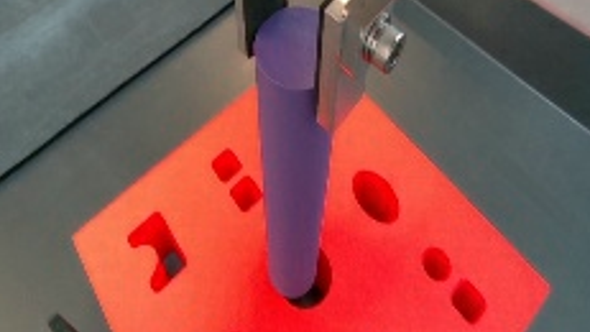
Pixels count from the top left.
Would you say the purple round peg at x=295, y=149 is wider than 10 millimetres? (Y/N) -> Y
